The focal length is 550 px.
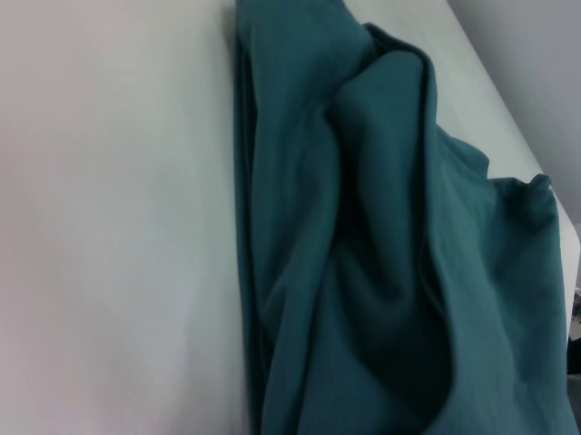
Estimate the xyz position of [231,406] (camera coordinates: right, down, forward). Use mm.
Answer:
(-17, 60, 180)

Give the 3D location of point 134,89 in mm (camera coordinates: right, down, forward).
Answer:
(-57, -50, 210)

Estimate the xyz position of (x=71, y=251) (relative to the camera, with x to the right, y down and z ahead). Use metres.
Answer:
(-0.062, 0.009, 0.162)

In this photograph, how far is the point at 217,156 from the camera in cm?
22.9

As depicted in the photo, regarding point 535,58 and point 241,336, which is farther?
point 535,58

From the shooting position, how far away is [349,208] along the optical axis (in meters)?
0.230

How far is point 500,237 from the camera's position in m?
0.379

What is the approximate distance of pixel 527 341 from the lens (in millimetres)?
305

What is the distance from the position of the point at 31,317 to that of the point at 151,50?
12.6cm

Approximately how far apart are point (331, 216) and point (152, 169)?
0.232 ft

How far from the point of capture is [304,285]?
19.7 cm

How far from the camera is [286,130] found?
0.779 feet

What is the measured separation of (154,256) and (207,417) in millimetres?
54

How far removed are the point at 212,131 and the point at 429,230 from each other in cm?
9.8

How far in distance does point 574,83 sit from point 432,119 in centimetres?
52.3

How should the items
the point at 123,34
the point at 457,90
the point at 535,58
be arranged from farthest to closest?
the point at 535,58, the point at 457,90, the point at 123,34

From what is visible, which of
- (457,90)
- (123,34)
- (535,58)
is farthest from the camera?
(535,58)

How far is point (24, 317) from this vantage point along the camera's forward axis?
5.69 inches

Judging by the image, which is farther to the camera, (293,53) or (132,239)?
(293,53)

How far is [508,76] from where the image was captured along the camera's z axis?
0.697 metres

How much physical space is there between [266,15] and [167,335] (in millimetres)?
151

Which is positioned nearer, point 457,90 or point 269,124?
point 269,124

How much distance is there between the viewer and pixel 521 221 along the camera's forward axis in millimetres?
393
